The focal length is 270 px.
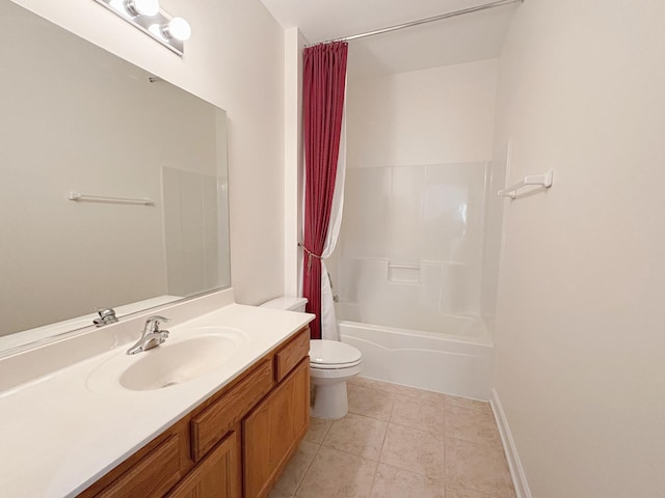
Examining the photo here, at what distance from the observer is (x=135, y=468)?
57 centimetres

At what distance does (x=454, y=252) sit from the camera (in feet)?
8.48

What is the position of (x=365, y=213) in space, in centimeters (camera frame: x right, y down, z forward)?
(34, -38, 289)

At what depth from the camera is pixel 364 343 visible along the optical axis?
86.0 inches

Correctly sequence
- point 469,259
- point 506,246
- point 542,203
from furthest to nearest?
1. point 469,259
2. point 506,246
3. point 542,203

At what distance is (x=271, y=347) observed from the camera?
1.02 m

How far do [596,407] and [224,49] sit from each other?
2.06 m

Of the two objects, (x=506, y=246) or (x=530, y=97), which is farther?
(x=506, y=246)

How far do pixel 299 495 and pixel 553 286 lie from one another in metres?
1.41

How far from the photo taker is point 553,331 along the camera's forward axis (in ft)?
3.37

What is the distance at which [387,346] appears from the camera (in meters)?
2.13

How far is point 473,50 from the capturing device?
218 centimetres

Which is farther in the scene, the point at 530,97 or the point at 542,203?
the point at 530,97

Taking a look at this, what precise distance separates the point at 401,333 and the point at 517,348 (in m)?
0.81

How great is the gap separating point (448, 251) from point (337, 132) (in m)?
1.51

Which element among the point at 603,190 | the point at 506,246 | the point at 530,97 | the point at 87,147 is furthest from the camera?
the point at 506,246

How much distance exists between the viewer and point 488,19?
1.82 m

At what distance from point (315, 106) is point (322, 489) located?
89.8 inches

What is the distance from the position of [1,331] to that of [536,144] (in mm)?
2031

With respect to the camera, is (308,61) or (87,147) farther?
(308,61)

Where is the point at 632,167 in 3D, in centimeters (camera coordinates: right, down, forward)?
(71, -19, 65)

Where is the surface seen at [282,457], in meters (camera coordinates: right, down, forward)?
(-0.21, 0.88, 1.16)

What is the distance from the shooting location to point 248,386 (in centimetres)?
92
